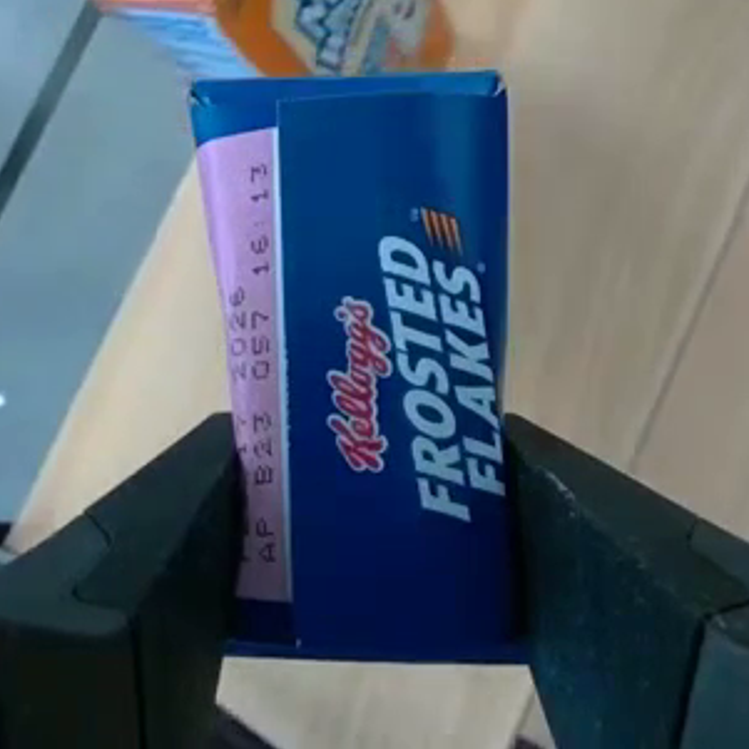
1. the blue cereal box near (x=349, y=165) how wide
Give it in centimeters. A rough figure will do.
Roughly 3 cm.
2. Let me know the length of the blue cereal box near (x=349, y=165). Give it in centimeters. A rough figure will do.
7 cm or so.
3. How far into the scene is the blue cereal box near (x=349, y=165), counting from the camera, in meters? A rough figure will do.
Approximately 0.09 m.
